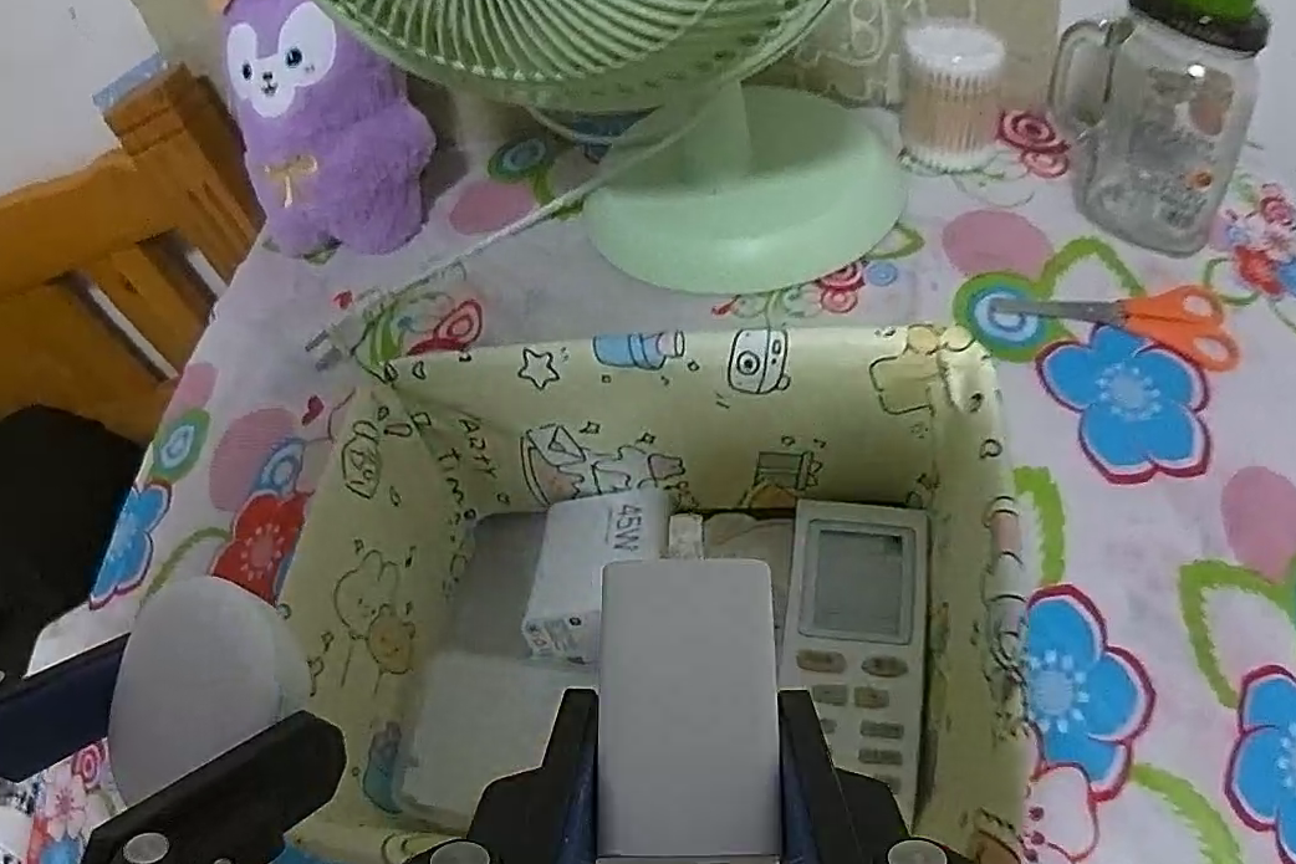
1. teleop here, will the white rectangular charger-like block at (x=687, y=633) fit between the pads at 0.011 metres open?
nope
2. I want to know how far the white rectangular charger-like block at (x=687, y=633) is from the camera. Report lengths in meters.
~0.109 metres
